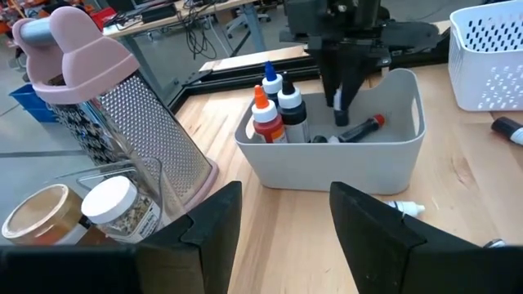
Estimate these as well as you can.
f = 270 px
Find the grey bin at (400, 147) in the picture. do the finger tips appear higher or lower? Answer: The finger tips are lower in the picture.
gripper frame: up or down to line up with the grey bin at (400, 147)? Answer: Move the gripper down.
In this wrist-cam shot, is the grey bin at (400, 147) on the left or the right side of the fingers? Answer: My answer: right.
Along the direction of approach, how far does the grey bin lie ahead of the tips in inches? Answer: 4.7 inches ahead.
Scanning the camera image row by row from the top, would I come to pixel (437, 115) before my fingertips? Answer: Yes.
